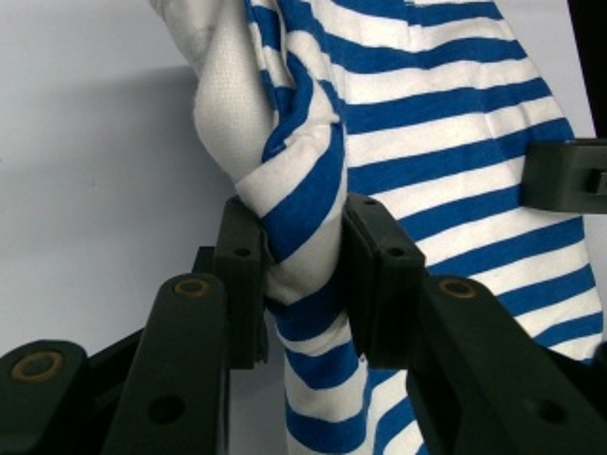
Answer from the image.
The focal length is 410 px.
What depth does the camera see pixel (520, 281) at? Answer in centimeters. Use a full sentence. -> The camera is separated from pixel (520, 281) by 15.1 centimeters.
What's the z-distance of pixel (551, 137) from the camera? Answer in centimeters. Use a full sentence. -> The depth of pixel (551, 137) is 15.6 centimeters.
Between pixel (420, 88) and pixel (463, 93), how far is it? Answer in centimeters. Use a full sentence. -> From pixel (463, 93) to pixel (420, 88) it is 1.8 centimeters.
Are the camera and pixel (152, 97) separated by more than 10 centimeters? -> Yes.
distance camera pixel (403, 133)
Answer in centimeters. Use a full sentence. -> Relative to the camera, pixel (403, 133) sits at a depth of 12.5 centimeters.
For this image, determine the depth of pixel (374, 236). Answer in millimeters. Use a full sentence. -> Relative to the camera, pixel (374, 236) sits at a depth of 81 millimeters.
